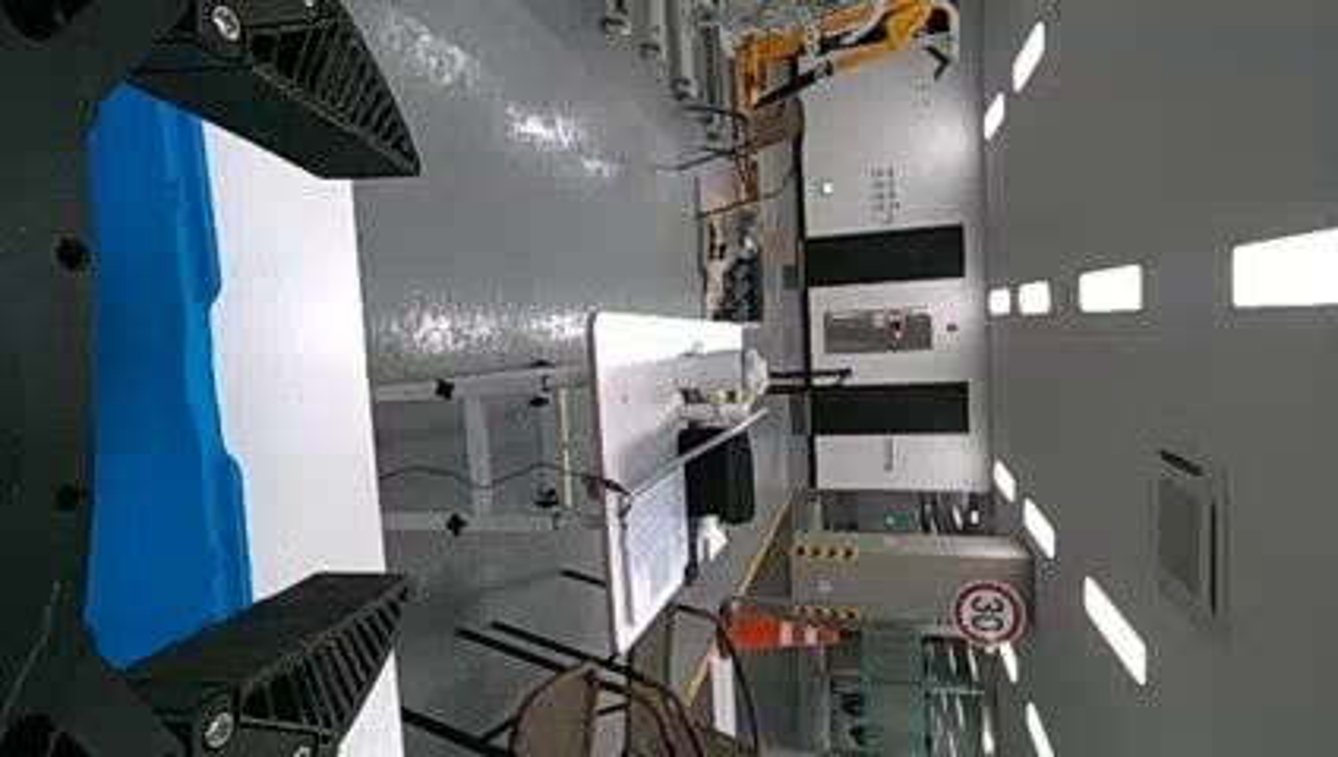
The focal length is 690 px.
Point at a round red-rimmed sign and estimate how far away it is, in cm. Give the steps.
Pixel: (986, 607)
Endpoints: (954, 615), (1024, 615)
Size in pixels = 1024 - 954 = 70 px
Real size ≈ 44.3 cm
Distance from the camera = focal length × real size / size in pixels = 690 × 44.3 / 70 = 436.7 cm
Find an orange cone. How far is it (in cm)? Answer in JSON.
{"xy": [758, 632], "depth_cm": 474.1}
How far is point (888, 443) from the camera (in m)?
9.115
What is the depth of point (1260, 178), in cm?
289.4
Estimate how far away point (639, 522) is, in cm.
126.1
